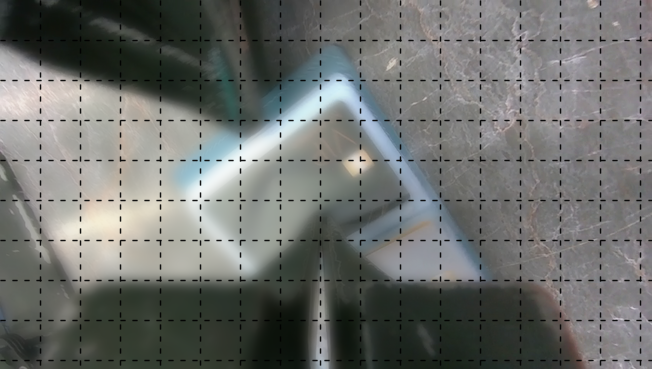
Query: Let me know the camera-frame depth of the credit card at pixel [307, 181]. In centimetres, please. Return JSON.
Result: {"estimate_cm": 14.8}
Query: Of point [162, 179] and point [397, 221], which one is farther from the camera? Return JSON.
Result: {"estimate": "point [162, 179]"}
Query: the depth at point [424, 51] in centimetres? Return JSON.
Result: {"estimate_cm": 13.7}
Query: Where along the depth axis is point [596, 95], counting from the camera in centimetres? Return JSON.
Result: {"estimate_cm": 13.0}
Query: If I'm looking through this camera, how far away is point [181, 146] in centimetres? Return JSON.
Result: {"estimate_cm": 17.0}
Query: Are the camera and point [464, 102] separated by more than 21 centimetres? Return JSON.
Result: {"estimate": false}
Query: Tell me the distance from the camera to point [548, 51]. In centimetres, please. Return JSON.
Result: {"estimate_cm": 12.9}
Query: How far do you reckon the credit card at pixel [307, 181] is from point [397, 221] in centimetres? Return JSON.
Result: {"estimate_cm": 4.4}
